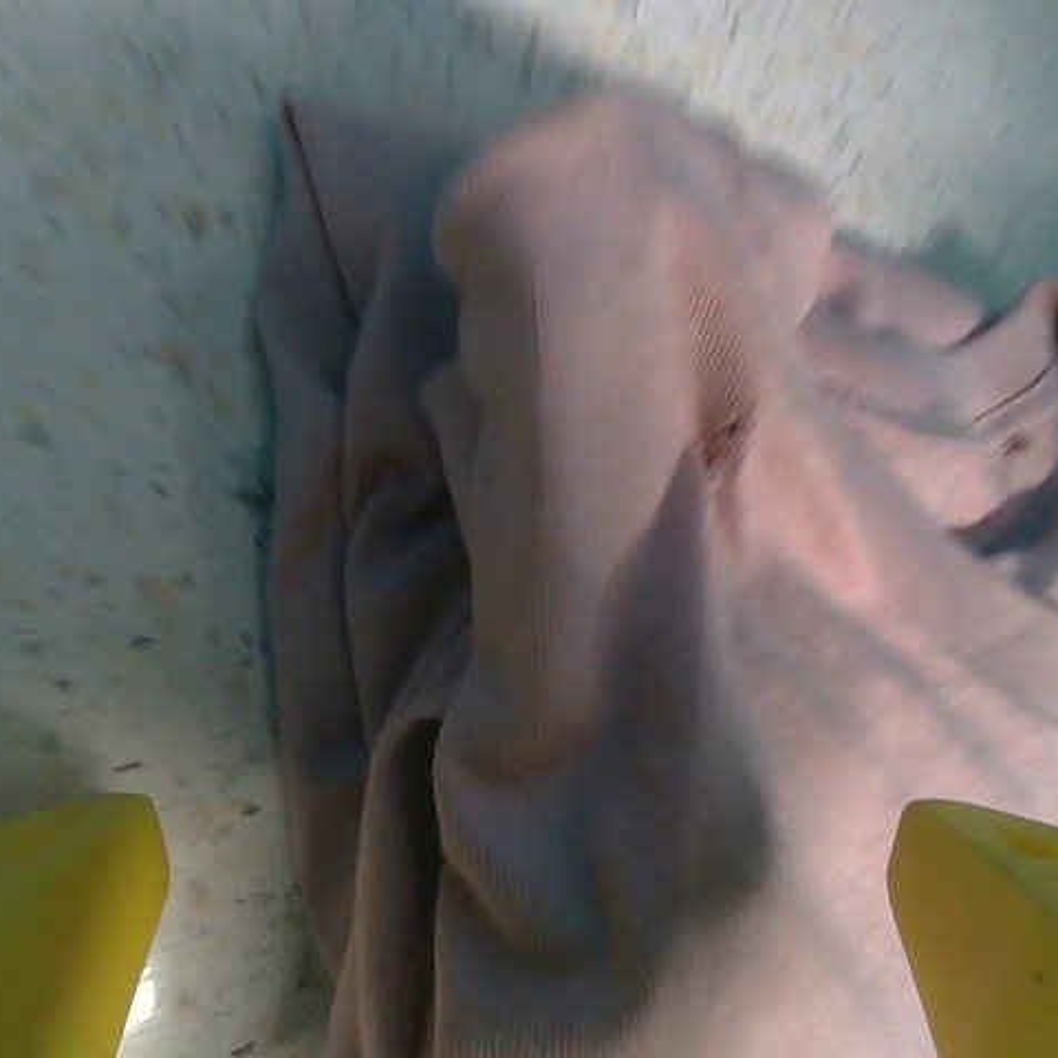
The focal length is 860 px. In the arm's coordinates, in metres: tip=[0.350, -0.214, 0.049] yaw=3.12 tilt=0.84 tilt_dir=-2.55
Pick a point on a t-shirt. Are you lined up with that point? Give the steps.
T-shirt: pixel (691, 662)
Going straight down, the gripper lands at: (525, 843)
Gap right in the image ≈ 0.016 m
Gap up in the image ≈ 0.019 m
Image right, in the arm's axes = (cos(yaw), sin(yaw)) = (cos(3.12), sin(3.12)) = (-1.000, 0.022)
Image up, in the arm's axes = (-sin(yaw), cos(yaw)) = (-0.022, -1.000)
Move = gap right × image right + gap up × image up = 0.016 × (-1.000, 0.022) + 0.019 × (-0.022, -1.000) = (-0.016, -0.019) m
Goal = tip + move = (0.350, -0.214) + (-0.016, -0.019) = (0.334, -0.233) m
Length of the move = √((-0.016)² + (-0.019)²) = 0.025 m
Lined up (within 0.02 m)? 0.025 ≥ 0.02, so no
